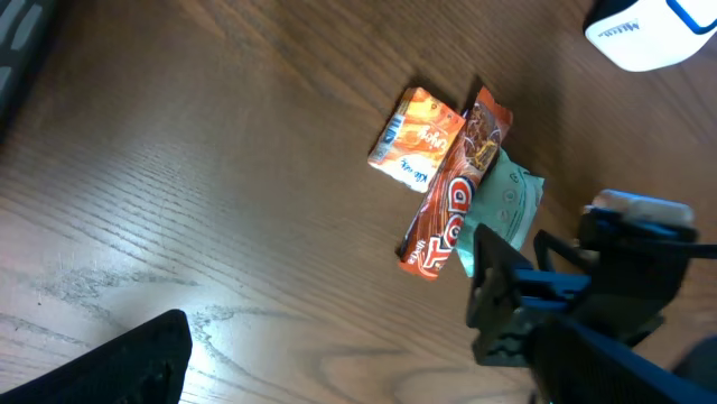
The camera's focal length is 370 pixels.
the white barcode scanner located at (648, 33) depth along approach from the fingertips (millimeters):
274
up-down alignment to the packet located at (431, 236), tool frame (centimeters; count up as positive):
-10.1
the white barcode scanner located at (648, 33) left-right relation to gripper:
right
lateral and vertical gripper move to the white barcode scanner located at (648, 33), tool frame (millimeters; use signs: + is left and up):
-248, 67
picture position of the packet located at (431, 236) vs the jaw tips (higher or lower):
higher
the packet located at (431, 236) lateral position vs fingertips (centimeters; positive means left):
-6.5
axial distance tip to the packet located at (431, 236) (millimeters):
215
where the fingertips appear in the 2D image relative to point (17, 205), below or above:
below
